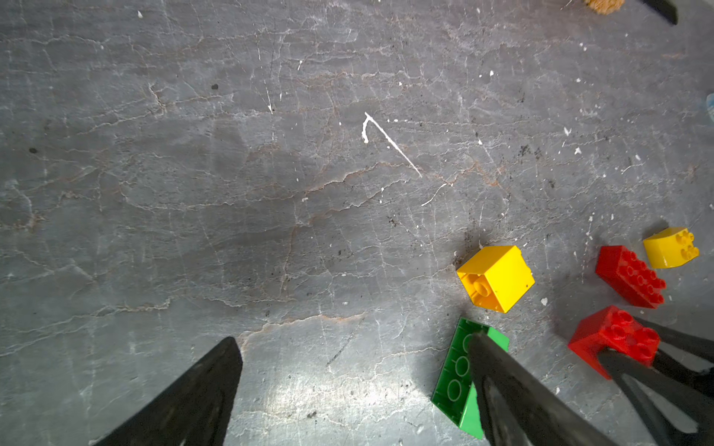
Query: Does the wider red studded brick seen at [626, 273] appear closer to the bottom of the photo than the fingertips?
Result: nope
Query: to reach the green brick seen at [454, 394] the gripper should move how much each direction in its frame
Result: 2.8 inches right, 3.9 inches down and 1.6 inches forward
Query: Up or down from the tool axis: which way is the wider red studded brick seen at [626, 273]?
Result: down
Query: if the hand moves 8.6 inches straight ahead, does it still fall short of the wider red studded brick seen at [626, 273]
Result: nope
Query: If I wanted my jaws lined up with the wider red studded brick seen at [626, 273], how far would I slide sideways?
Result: 10.2 inches right
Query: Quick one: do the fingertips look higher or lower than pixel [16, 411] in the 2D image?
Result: higher
